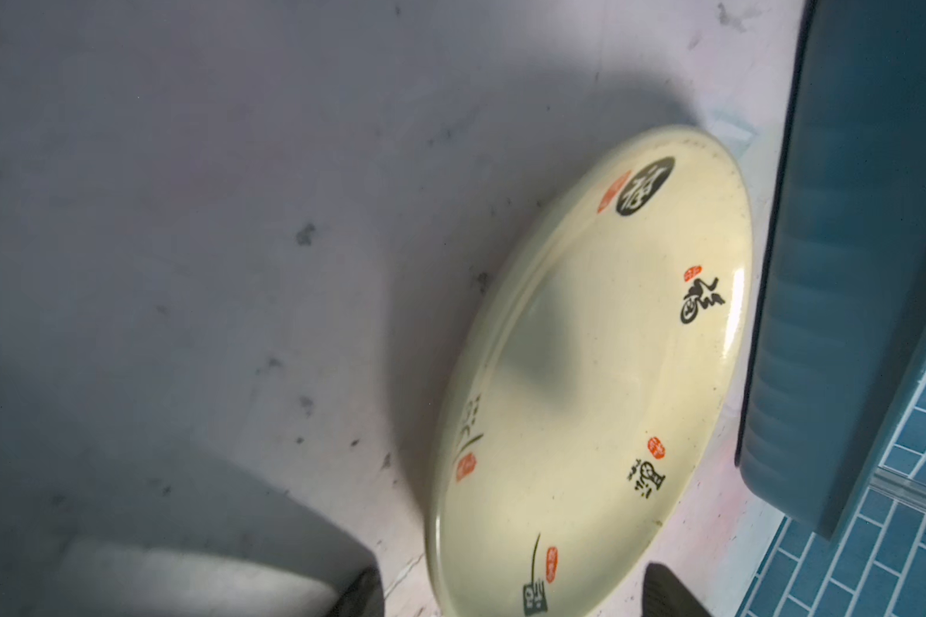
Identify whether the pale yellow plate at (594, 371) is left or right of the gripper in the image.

I'm going with right.

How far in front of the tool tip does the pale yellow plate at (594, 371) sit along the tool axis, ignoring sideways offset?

Roughly 1.7 in.

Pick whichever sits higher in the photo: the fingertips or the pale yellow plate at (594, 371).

In the photo, the pale yellow plate at (594, 371) appears higher than the fingertips.

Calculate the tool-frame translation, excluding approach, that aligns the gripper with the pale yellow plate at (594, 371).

Move 1.0 in to the right and 0.9 in up.

